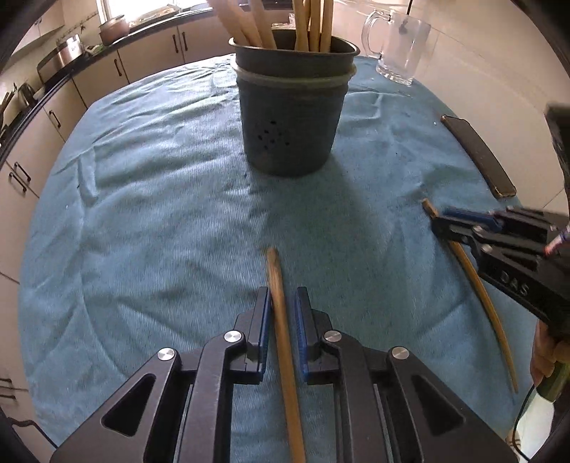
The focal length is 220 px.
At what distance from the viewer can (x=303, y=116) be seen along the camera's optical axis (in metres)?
0.118

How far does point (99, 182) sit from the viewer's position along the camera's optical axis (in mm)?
165

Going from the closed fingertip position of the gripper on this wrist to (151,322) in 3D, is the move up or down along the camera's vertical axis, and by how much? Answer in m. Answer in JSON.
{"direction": "down", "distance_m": 0.021}

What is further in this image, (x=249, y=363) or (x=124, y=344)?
(x=124, y=344)

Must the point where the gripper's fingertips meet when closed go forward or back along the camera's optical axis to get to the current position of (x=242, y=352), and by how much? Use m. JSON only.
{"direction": "back", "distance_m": 0.058}

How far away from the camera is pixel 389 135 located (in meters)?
0.207

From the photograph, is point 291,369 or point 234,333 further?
point 291,369

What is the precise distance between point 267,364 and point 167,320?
68mm

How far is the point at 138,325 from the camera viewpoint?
0.114 m

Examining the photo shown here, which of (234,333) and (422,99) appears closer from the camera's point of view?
(234,333)

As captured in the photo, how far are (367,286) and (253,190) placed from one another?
10.7cm

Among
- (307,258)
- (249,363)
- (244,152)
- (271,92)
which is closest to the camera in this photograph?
(249,363)

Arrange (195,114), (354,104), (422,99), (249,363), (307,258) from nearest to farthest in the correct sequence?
(249,363) < (307,258) < (195,114) < (354,104) < (422,99)

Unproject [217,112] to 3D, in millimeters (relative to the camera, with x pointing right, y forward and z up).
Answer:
(-74, 210, 140)

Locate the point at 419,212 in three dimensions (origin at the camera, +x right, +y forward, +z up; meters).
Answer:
(0.118, 0.164, 0.022)

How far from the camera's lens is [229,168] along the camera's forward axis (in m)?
0.172

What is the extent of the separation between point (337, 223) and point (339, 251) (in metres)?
0.021

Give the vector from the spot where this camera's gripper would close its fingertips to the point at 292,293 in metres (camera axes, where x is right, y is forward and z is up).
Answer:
(0.006, 0.001, 0.000)

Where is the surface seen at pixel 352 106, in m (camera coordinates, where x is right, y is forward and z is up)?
(0.086, 0.227, 0.162)

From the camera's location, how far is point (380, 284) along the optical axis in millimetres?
135

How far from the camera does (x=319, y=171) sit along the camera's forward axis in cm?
17.5

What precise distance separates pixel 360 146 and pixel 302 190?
86 mm

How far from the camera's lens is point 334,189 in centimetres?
16.8

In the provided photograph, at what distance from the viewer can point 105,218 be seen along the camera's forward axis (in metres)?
0.147

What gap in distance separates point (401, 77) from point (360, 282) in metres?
0.413

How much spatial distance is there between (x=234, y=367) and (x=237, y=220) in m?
0.105

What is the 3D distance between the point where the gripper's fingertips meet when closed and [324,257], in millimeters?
37
